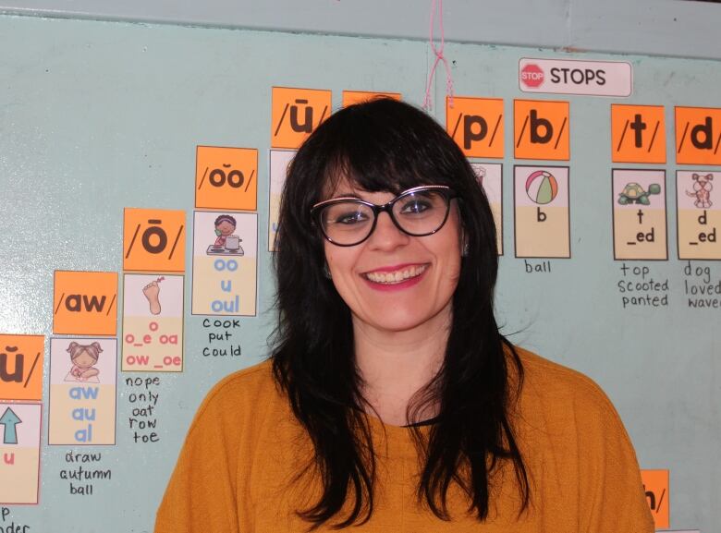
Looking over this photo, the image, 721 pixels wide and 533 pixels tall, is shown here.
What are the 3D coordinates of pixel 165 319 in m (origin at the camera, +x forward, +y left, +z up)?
(1.31, 0.32, -0.09)

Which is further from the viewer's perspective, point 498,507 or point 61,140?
point 61,140

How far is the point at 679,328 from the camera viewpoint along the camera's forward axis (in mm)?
1445

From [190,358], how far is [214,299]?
0.11 metres

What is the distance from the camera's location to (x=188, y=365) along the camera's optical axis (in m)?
1.32

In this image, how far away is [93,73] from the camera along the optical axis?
4.32 feet

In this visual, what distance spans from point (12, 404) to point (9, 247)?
0.25m

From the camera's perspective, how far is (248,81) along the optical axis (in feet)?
4.46

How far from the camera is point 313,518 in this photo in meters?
1.08

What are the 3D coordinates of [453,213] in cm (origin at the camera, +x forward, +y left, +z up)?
(113, -13, 8)

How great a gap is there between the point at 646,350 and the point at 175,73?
96cm

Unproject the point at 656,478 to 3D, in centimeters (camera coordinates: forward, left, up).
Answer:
(141, -53, -38)

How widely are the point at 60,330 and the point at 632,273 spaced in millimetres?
999

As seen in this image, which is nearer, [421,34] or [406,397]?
[406,397]

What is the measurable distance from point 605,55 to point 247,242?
29.4 inches

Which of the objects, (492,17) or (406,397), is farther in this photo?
(492,17)

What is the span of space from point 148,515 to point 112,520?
57 millimetres

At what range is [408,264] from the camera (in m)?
1.09

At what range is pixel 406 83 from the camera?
4.62ft

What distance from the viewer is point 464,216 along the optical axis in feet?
3.79

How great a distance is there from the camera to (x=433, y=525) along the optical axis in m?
1.08
